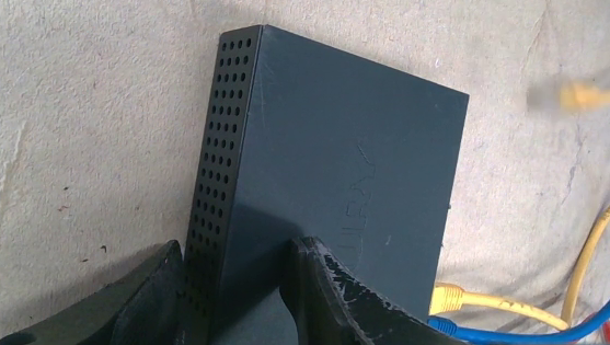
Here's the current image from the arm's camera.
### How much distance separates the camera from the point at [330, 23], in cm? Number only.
17.5

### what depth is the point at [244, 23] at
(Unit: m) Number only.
0.154

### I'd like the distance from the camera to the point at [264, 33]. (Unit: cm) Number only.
13.0

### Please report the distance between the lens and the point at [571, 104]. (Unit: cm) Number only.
29.4

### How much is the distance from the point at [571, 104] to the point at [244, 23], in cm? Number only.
22.8

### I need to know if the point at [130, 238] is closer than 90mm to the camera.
no

